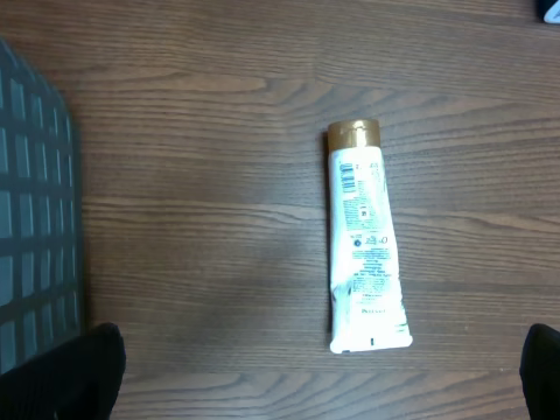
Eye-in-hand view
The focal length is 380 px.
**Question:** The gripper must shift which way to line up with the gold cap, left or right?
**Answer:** right

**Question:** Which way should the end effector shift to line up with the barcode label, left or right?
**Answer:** right

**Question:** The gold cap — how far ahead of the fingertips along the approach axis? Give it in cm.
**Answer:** 25.6

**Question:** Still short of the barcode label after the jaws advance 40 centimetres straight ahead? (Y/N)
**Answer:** N

